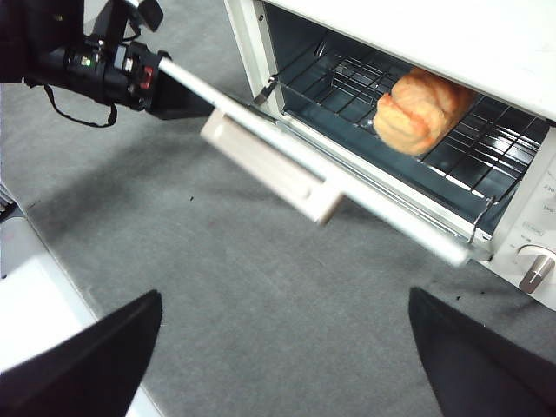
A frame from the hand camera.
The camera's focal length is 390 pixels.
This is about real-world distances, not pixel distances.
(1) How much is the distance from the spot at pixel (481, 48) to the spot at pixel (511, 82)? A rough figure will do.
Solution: Somewhere around 3cm.
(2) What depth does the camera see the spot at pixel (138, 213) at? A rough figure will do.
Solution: Close to 47cm.
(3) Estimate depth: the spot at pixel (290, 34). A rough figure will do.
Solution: About 41cm.
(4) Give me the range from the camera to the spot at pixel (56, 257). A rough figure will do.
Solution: It's about 46cm away.
